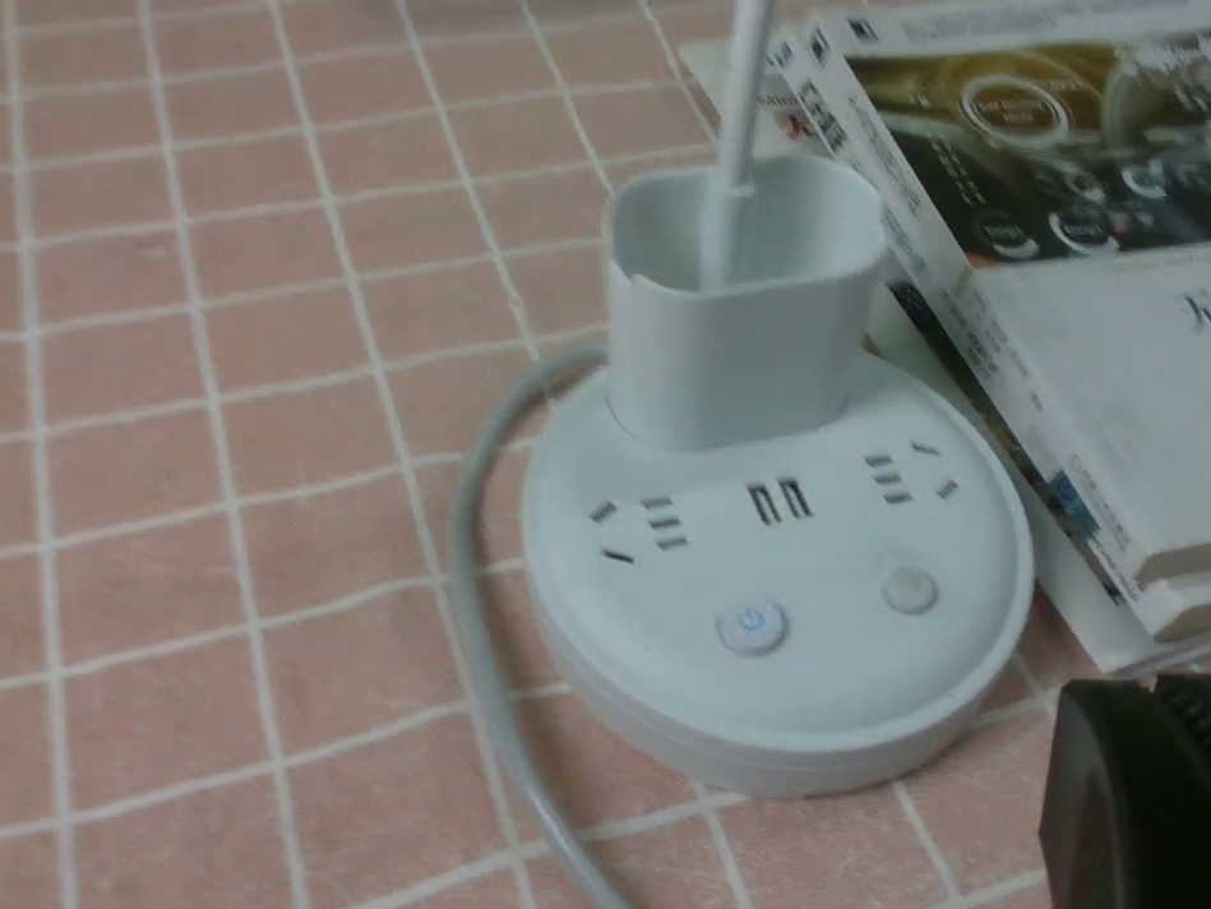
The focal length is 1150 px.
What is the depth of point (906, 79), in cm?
40.9
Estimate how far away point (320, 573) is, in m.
0.315
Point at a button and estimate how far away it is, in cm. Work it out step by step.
Location: (752, 627)
Opposite edges: (717, 629), (786, 629)
Size in pixels = 786 - 717 = 69 px
Actual size ≈ 1.7 cm
Distance = focal length × actual size / size in pixels = 1150 × 1.7 / 69 = 28.3 cm
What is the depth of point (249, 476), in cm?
33.2
